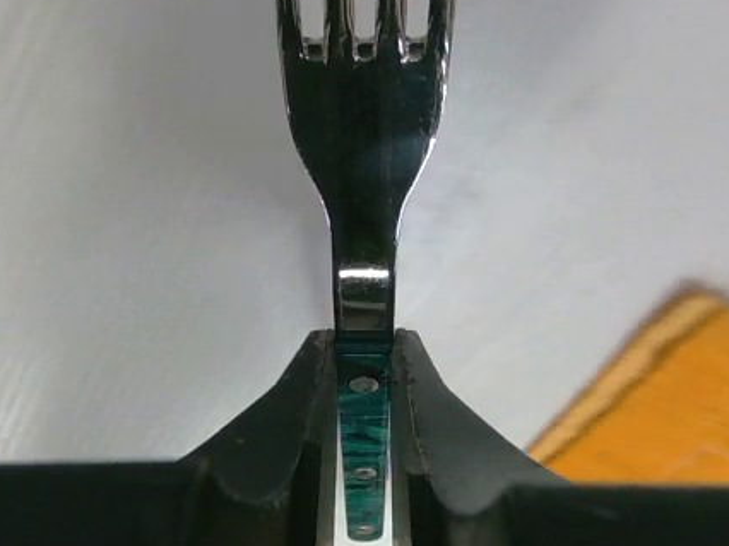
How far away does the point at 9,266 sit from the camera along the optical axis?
0.164m

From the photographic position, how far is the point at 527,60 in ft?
0.503

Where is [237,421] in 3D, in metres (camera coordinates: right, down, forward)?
(-0.018, 0.021, 0.094)

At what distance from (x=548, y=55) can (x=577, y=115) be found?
18 mm

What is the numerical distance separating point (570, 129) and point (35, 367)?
0.507 feet

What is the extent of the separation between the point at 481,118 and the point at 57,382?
0.441 feet

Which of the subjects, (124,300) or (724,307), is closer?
(124,300)

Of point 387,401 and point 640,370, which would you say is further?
point 640,370

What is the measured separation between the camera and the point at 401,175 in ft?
0.351

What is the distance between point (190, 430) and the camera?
201mm

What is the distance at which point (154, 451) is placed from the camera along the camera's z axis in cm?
20.4

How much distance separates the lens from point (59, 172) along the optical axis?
153mm

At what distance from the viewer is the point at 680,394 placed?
0.721 ft

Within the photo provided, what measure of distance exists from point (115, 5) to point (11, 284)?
0.076 m

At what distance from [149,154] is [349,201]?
6.7 centimetres

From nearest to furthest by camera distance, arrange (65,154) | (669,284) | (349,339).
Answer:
(349,339) < (65,154) < (669,284)

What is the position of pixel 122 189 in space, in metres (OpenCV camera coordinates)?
(-0.057, -0.020, 0.157)

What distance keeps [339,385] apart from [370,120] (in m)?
0.053

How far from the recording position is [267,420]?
94 millimetres

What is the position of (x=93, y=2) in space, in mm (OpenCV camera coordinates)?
(-55, -55, 134)

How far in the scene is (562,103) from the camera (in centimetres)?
16.0

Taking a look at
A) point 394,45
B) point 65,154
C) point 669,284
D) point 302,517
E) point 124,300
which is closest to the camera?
point 302,517

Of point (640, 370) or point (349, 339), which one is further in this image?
point (640, 370)
